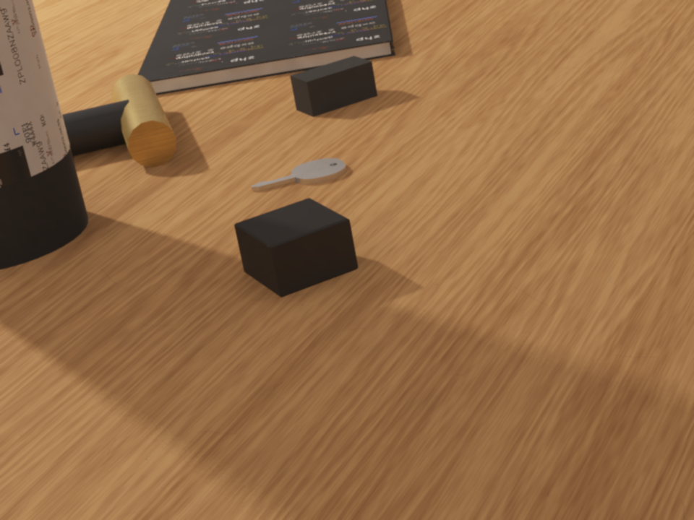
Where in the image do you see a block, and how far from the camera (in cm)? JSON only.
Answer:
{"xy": [333, 86], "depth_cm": 83.2}

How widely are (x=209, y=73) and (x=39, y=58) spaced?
0.820 feet

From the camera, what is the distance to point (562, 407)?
0.485 meters

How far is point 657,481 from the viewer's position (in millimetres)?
435

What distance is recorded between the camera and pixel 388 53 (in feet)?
3.032

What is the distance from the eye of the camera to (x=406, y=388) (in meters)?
0.515

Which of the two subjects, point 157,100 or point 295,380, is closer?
point 295,380

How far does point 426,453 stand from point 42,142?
0.987 feet

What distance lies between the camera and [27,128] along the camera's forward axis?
0.679 metres

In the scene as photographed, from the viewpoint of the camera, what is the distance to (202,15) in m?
1.076

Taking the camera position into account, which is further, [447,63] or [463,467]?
[447,63]

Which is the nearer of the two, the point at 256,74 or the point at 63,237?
the point at 63,237

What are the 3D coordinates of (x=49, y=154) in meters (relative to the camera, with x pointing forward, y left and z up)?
(0.692, 0.144, 0.051)

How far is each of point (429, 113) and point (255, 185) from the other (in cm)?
12.4

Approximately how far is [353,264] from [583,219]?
10.3cm

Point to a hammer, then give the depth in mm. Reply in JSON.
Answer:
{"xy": [124, 124], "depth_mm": 810}

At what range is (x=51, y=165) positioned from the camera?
69.4 centimetres

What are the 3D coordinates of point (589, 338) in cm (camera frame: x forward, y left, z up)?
(52.7, -8.9, -2.9)

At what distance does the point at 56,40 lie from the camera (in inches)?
44.44
